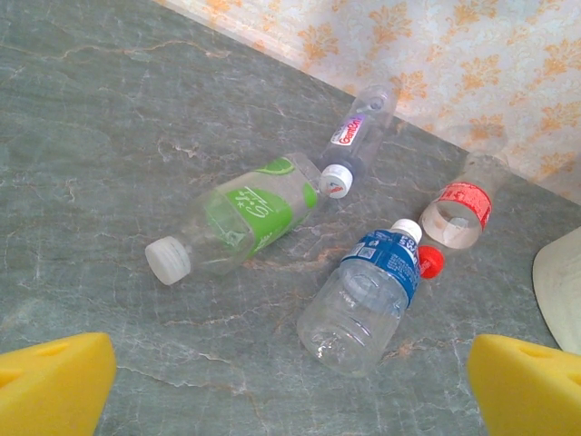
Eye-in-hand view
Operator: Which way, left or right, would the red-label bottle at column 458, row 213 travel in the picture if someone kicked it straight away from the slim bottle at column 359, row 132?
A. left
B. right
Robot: B
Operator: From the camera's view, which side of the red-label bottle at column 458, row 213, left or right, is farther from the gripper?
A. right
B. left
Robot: A
